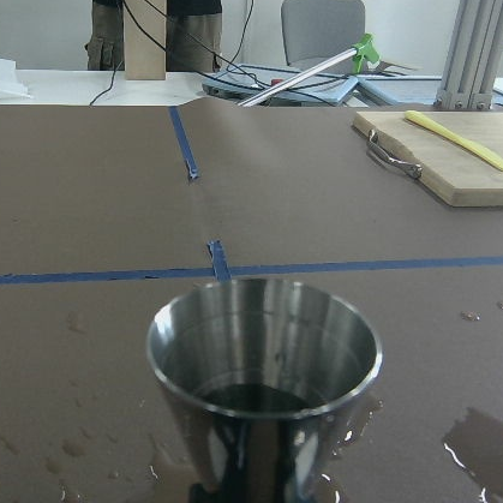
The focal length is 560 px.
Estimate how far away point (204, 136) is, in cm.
61.9
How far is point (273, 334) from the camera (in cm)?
20.6
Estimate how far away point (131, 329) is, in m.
0.311
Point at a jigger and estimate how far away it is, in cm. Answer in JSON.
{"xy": [264, 364], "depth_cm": 20.4}
